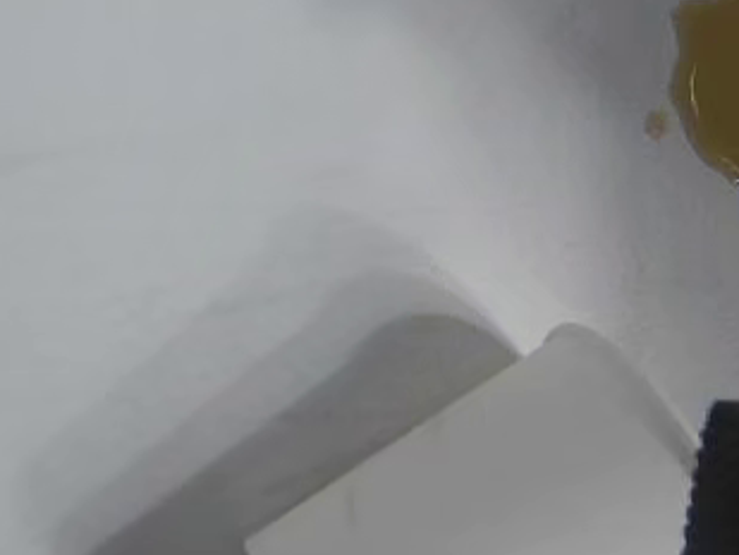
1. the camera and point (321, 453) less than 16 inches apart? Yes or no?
yes
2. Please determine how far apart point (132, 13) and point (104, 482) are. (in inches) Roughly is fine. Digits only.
4
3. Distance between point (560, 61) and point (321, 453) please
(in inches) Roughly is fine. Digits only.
4
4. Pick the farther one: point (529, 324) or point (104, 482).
point (529, 324)
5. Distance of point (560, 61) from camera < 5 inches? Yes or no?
no
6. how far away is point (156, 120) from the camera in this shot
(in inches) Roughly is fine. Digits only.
9
